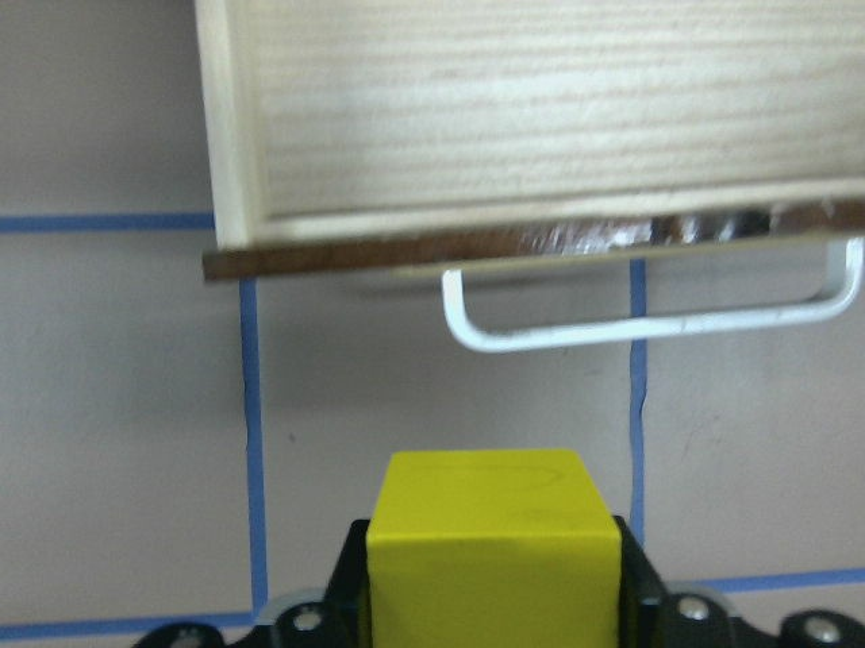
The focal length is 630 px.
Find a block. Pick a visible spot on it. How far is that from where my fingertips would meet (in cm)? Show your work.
Where the fingertips would meet: at (484, 550), depth ≈ 16.0 cm
Block: at (493, 546), depth ≈ 12.5 cm
Ahead = object depth - fingertip depth = 12.5 - 16.0 = -3.5 cm
Right of the fingertips ≈ -0.1 cm
Down from the fingertips ≈ -1.4 cm
Distance = sqrt(ahead^2 + right^2 + down^2) = sqrt((-3.5)^2 + (-0.1)^2 + (-1.4)^2) = 3.8 cm
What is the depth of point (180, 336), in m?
0.382
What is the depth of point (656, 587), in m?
0.119
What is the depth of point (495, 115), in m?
0.269
